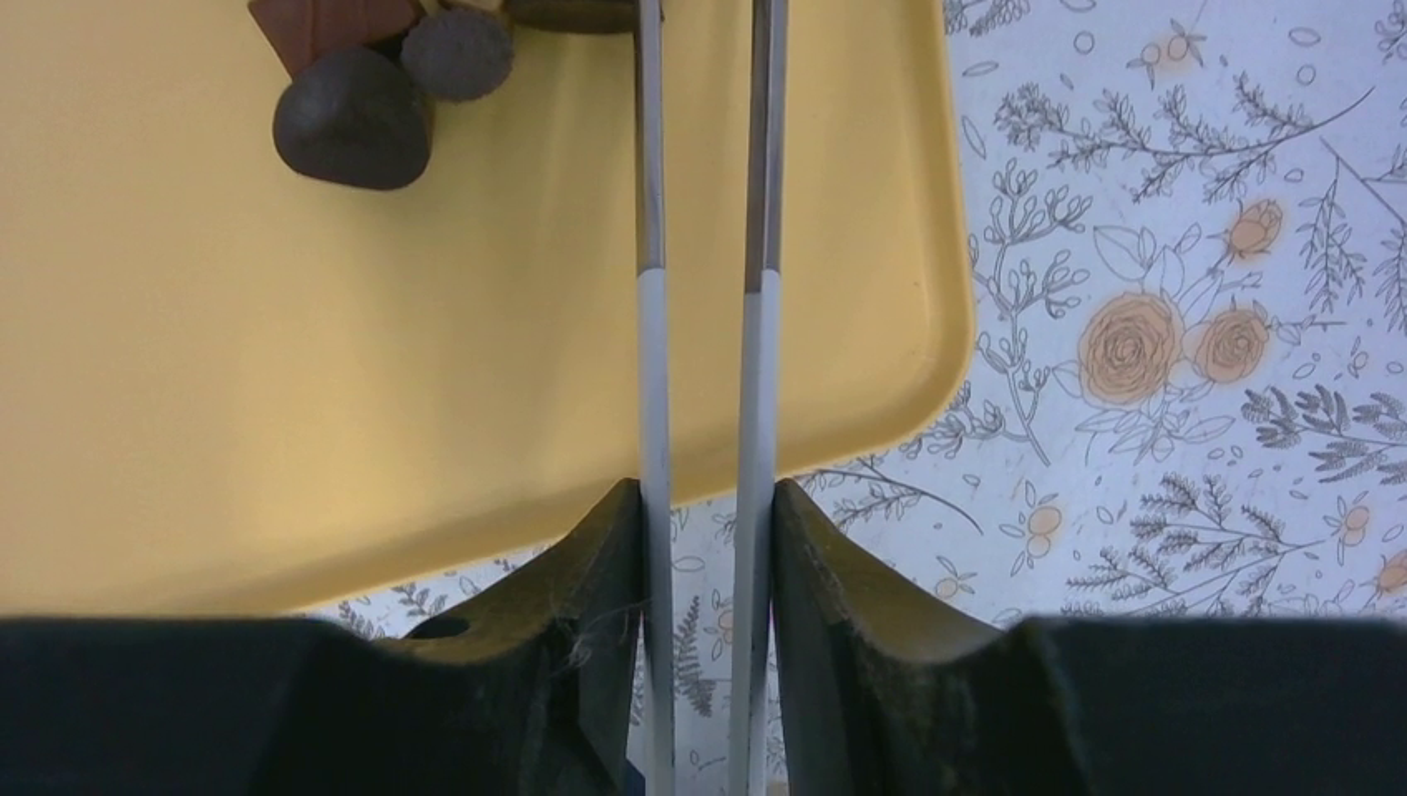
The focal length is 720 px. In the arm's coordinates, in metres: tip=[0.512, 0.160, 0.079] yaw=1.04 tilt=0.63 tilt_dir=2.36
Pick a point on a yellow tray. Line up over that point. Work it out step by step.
Yellow tray: at (319, 364)
Spot straight below the gripper: (668, 407)
Error right in the picture ≈ -0.096 m
Error up in the picture ≈ 0.018 m
Picture right, in the arm's axes = (cos(yaw), sin(yaw)) = (cos(1.04), sin(1.04)) = (0.506, 0.862)
Picture up, in the arm's axes = (-sin(yaw), cos(yaw)) = (-0.862, 0.506)
Move = error right * picture right + error up * picture up = -0.096 * (0.506, 0.862) + 0.018 * (-0.862, 0.506) = (-0.064, -0.074) m
New position = tip + move = (0.512, 0.160) + (-0.064, -0.074) = (0.448, 0.086) m
Distance to move = sqrt((-0.064)^2 + (-0.074)^2) = 0.098 m
Lined up to begin with (within 0.02 m)? 0.098 >= 0.02, so no
